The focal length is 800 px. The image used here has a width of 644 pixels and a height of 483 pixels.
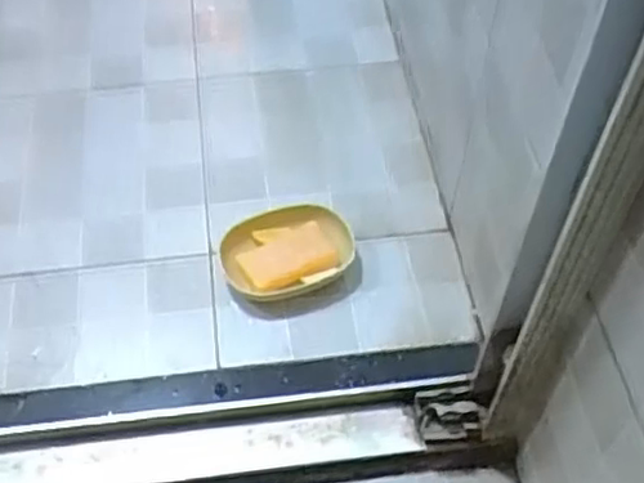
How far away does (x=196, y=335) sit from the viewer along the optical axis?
85.5 centimetres

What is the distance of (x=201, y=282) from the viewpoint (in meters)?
0.893

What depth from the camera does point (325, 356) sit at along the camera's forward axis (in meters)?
0.846

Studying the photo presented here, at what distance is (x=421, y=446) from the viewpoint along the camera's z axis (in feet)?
2.547

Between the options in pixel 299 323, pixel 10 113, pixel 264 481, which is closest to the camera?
pixel 264 481

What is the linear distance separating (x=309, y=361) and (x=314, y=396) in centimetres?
5.8

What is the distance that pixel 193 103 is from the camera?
40.65 inches

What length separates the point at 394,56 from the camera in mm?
1135

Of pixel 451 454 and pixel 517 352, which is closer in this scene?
pixel 517 352

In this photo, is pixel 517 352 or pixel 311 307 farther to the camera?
pixel 311 307

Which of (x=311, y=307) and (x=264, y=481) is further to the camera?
(x=311, y=307)

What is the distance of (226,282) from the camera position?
88.4cm

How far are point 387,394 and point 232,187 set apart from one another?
1.608 feet

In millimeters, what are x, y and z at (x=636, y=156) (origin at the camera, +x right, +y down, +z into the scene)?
(185, -50, 482)

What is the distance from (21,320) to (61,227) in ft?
0.454

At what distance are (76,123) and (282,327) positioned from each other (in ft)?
1.509

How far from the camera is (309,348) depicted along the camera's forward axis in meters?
0.845

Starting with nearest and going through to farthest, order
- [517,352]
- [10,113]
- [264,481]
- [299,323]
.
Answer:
[517,352]
[264,481]
[299,323]
[10,113]

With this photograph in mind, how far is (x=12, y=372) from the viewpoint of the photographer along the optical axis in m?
0.827

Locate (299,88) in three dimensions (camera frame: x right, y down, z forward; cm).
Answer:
(-3.2, -21.8, 114.6)

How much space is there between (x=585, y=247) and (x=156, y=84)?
0.719m

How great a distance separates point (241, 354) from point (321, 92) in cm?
45.8

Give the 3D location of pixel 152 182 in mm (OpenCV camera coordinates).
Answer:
(-222, -78, 1045)
